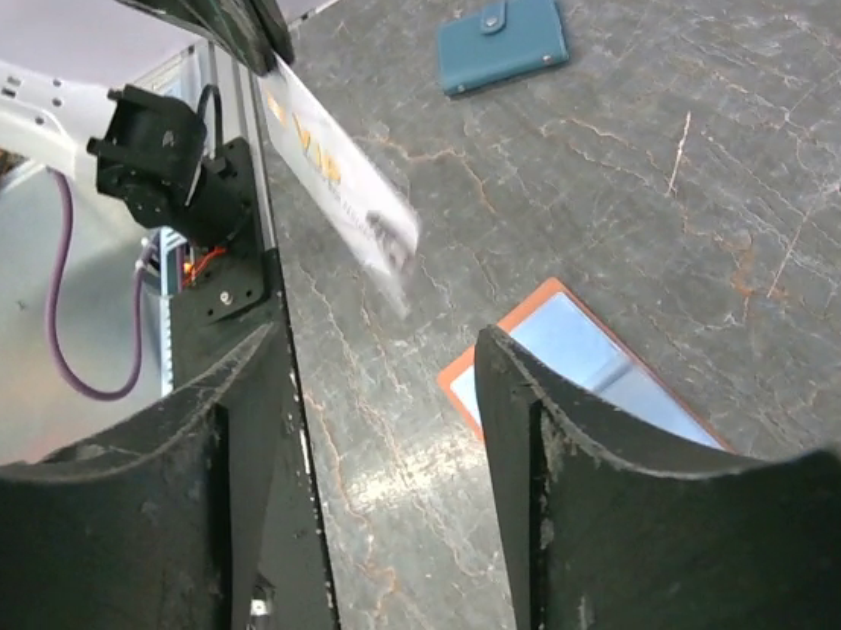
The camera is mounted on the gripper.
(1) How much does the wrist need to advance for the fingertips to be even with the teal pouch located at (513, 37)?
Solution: 37.4 cm
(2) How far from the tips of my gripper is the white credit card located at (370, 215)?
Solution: 4.0 cm
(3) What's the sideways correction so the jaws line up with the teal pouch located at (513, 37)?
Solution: 11.1 cm to the right
